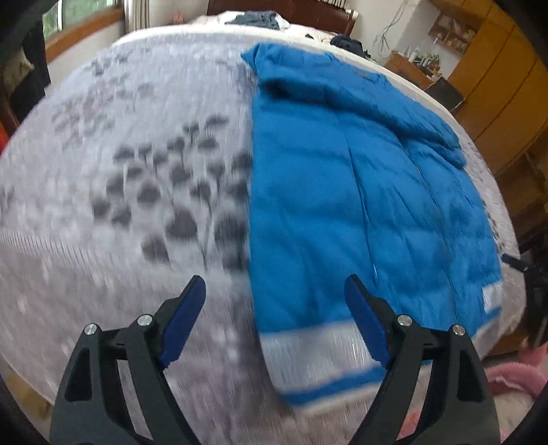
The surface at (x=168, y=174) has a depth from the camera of 6.4 in.
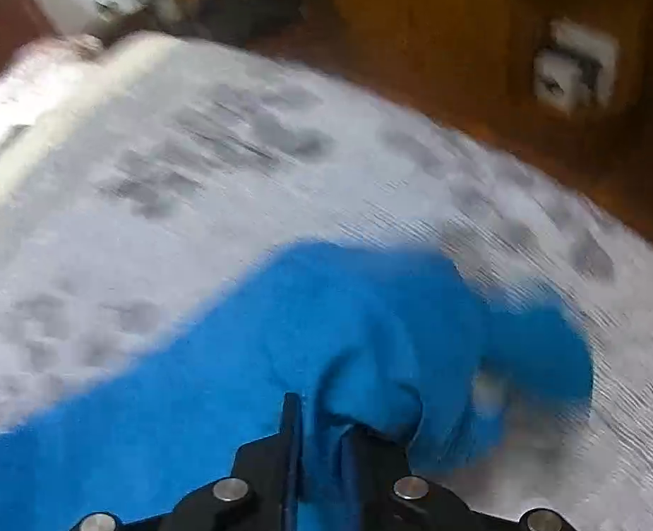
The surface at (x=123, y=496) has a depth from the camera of 6.0 in.
